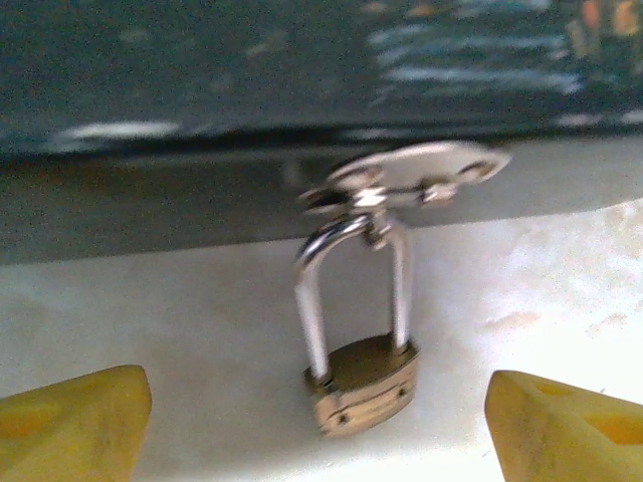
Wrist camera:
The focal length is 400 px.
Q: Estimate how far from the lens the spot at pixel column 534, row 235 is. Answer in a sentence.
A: From the viewpoint of this photo, the spot at pixel column 534, row 235 is 14cm away.
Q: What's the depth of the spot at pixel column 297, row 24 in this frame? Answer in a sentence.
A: The distance between the lens and the spot at pixel column 297, row 24 is 4cm.
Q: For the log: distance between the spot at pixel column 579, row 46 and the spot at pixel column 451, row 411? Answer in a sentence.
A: The Euclidean distance from the spot at pixel column 579, row 46 to the spot at pixel column 451, row 411 measures 11cm.
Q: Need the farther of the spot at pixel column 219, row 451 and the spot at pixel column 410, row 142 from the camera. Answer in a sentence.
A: Comparing the spot at pixel column 219, row 451 with the spot at pixel column 410, row 142, the object at greater depth is the spot at pixel column 219, row 451.
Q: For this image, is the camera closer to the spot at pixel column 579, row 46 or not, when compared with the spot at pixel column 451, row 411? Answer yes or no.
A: Yes.
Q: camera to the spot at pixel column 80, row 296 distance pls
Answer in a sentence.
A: The depth of the spot at pixel column 80, row 296 is 11cm.
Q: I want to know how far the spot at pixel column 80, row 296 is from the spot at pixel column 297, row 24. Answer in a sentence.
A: The direct distance between the spot at pixel column 80, row 296 and the spot at pixel column 297, row 24 works out to 10cm.
